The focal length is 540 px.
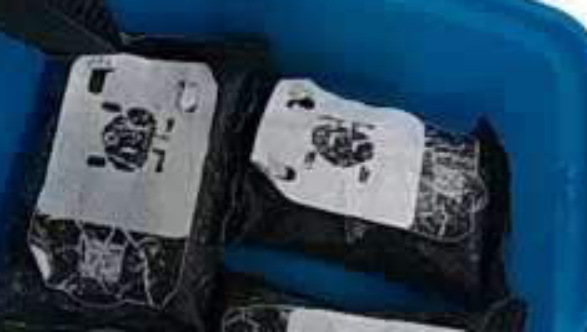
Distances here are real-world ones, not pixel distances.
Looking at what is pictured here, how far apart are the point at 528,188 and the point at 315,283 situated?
98 mm

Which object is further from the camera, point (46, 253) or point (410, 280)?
point (410, 280)

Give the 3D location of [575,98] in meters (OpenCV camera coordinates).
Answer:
(0.112, -0.027, 0.211)

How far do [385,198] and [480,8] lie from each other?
0.282 feet

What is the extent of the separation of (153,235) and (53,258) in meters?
0.036

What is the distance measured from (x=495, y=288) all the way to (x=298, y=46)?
131 mm

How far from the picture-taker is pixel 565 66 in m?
0.217

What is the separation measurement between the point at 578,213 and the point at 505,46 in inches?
2.92

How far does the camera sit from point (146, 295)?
0.632 ft

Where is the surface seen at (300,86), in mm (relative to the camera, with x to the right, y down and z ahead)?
(3, -32, 226)

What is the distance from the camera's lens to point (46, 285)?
0.194 metres

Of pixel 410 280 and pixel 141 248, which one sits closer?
pixel 141 248

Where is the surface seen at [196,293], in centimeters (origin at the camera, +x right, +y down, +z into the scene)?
(-3.5, 4.7, 19.7)

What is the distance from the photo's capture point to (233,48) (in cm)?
22.9

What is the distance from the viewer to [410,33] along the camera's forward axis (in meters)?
0.226

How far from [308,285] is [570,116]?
5.06 inches

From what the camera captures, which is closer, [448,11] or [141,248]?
[141,248]

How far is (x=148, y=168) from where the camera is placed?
202mm

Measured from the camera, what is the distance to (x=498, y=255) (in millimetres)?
211

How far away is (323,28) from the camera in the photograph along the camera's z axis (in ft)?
0.757

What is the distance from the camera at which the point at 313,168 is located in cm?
20.6
